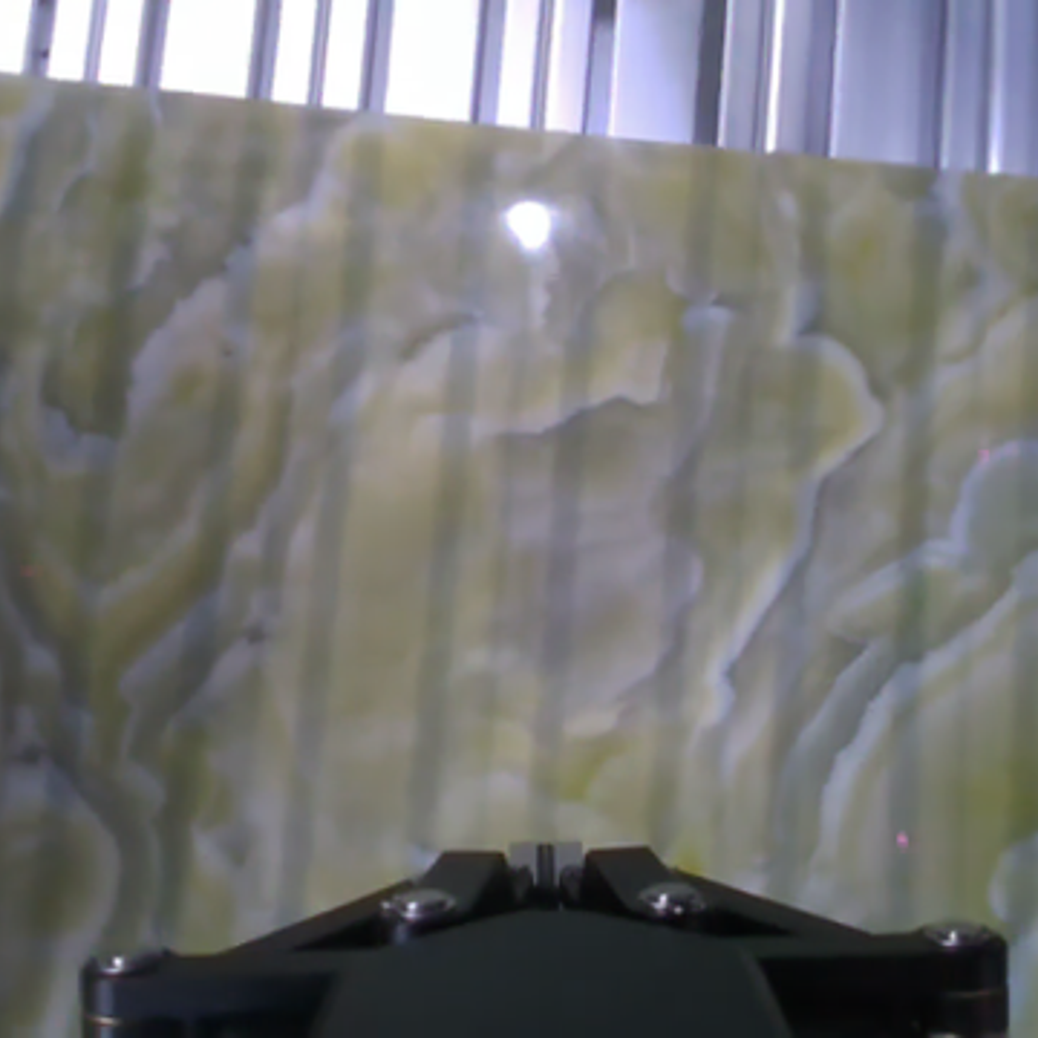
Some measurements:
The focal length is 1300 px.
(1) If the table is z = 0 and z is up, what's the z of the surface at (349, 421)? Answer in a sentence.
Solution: Relative to the table, the height of the surface at (349, 421) is 0.0 inches.
